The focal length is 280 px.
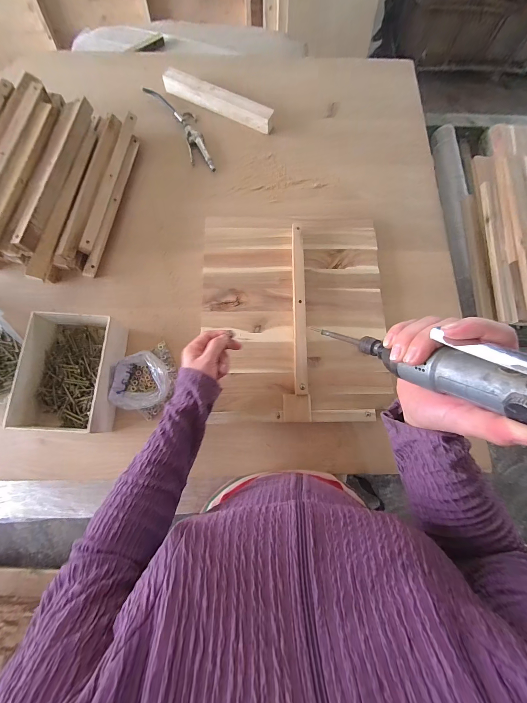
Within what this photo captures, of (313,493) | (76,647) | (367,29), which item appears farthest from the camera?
(367,29)

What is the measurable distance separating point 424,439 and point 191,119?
2.629 ft

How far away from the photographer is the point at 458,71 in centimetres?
164.6

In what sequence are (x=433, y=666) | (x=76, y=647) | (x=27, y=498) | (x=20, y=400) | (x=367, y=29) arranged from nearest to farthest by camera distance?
(x=433, y=666), (x=76, y=647), (x=20, y=400), (x=27, y=498), (x=367, y=29)

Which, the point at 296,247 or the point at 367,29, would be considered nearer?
the point at 296,247

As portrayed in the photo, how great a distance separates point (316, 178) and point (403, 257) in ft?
0.874

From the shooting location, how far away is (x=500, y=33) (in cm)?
148.7

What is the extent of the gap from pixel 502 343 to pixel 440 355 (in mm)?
38

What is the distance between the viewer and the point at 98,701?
0.144m

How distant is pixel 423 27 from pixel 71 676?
2593mm

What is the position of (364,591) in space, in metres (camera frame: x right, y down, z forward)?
(0.072, 0.172, 0.200)

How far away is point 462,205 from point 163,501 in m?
0.959

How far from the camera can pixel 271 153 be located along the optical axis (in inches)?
25.16

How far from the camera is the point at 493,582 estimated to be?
9.58 inches

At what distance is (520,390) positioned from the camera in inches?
6.63

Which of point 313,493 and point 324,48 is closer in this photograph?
point 313,493

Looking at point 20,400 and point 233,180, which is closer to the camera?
point 20,400

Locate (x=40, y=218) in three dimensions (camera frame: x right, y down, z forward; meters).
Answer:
(-0.398, -0.237, 0.498)

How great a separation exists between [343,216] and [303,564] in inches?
23.86

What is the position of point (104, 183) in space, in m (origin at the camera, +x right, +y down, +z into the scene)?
(-0.326, -0.343, 0.571)

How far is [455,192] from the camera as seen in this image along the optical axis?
0.769m

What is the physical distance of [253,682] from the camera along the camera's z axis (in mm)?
150

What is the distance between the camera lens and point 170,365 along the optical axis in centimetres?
50.8
